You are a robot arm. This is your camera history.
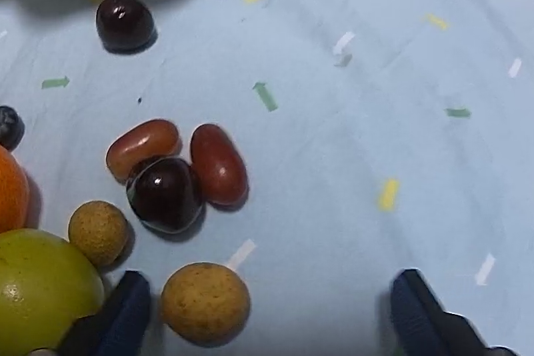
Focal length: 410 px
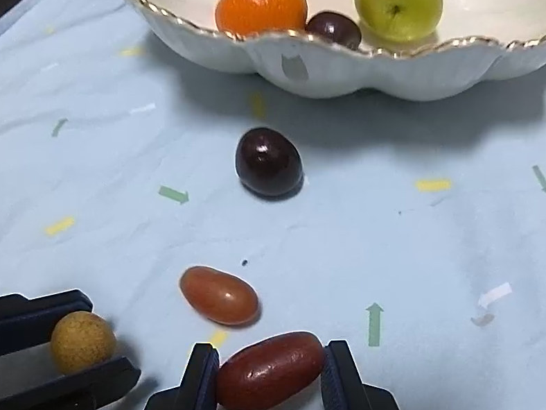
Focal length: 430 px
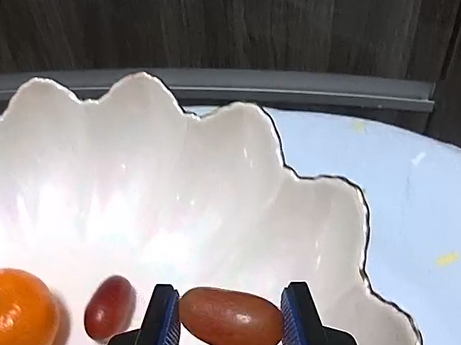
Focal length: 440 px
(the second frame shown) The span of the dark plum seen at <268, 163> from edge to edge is 2.7 cm.
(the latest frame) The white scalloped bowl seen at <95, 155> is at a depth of 22.5 cm.
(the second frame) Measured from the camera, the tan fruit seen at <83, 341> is 12.3 cm away.
